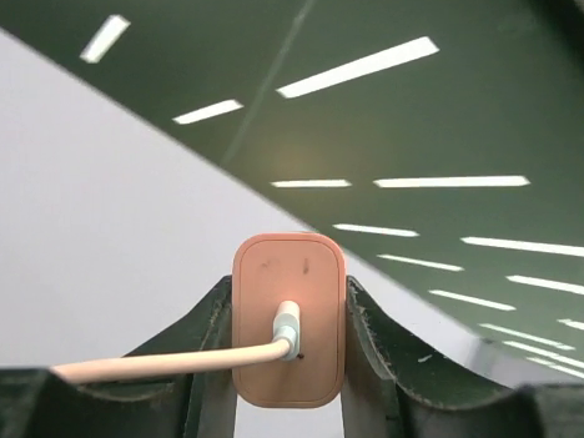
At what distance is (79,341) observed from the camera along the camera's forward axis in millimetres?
531

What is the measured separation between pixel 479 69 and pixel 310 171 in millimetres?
764

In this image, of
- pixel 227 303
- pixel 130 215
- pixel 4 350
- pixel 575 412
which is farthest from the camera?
pixel 130 215

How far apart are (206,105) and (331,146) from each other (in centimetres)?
45.3

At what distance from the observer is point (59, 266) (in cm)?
53.1

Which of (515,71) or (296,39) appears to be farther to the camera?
(515,71)

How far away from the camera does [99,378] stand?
7.1cm

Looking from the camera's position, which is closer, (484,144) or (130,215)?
(130,215)

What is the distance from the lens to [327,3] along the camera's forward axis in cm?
159.1

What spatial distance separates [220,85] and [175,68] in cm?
14.6

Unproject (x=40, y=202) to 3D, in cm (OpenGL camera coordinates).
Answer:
(-27.9, 1.8, -53.4)

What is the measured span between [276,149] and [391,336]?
1.599 meters

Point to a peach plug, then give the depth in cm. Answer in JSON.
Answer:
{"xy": [288, 286], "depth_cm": 11.7}

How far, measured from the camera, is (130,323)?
0.564 meters

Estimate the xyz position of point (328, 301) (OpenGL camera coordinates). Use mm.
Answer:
(9, -20, -117)

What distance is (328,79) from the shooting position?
1635 mm

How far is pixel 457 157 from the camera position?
6.133 ft

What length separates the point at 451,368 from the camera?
7.8 cm
